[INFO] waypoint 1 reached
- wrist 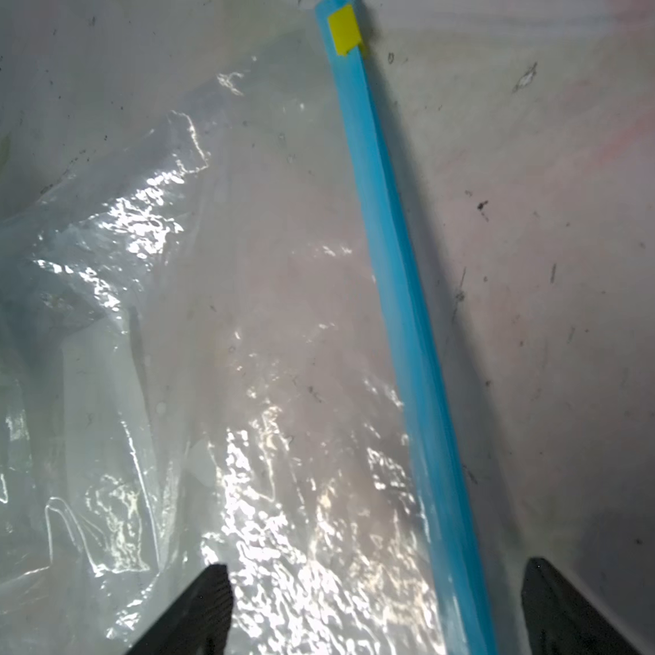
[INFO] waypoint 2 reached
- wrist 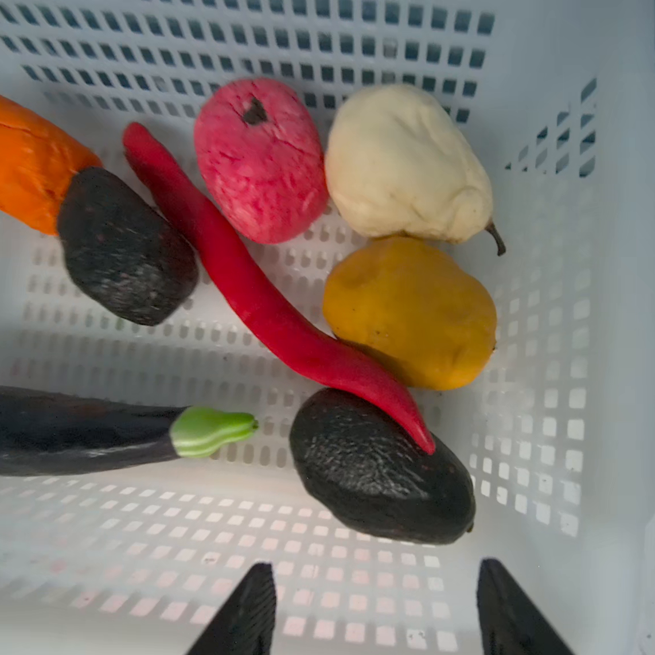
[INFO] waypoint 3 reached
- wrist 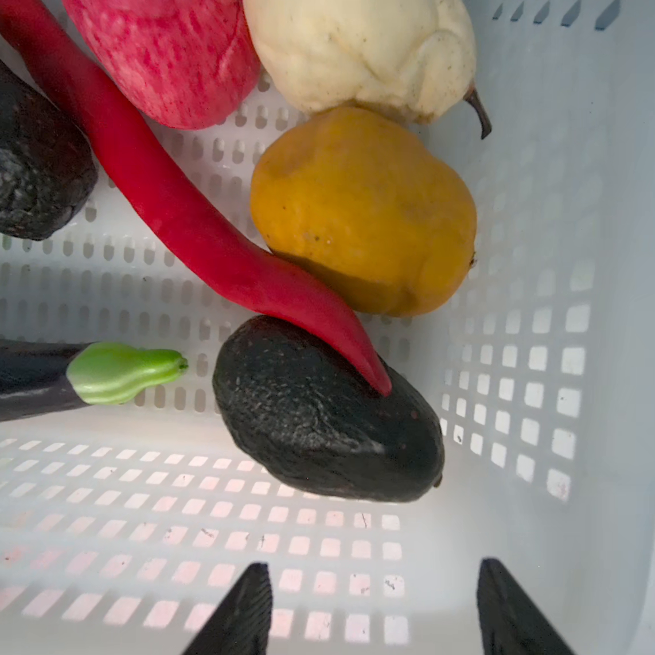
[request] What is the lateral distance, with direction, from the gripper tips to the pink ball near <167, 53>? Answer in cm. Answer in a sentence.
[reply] For the fingers to line up with the pink ball near <167, 53>, the hand should shift 7.0 cm left.
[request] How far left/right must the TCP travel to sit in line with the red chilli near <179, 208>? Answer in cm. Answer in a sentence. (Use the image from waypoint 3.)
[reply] Taken left-right from the claw, the red chilli near <179, 208> is located 7.6 cm left.
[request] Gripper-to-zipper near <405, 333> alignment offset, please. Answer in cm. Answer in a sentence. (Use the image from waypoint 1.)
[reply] For the TCP to aim directly at the zipper near <405, 333>, the required in-plane correction is 1.3 cm right and 3.8 cm up.
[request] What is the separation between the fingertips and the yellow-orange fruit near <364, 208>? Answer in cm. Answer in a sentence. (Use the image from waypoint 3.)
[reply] The separation between the fingertips and the yellow-orange fruit near <364, 208> measures 10.5 cm.
